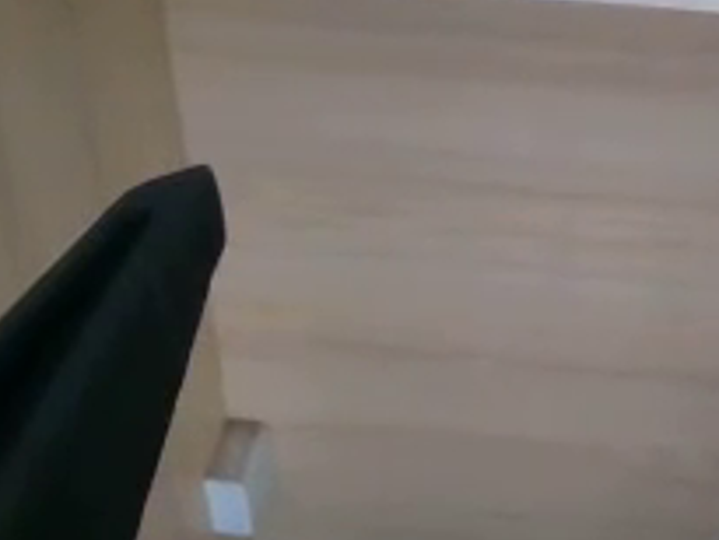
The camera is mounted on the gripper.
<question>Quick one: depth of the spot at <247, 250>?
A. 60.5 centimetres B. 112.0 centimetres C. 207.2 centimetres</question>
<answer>B</answer>
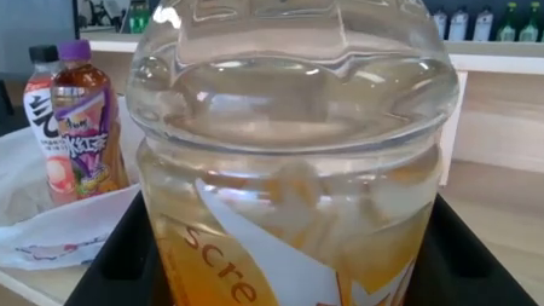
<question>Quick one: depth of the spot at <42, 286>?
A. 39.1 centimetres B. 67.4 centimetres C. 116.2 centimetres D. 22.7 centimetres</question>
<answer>A</answer>
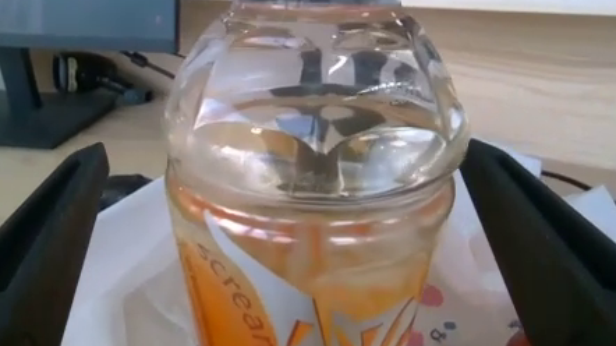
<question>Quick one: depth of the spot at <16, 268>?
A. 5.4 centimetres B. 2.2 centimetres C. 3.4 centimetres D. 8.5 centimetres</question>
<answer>D</answer>
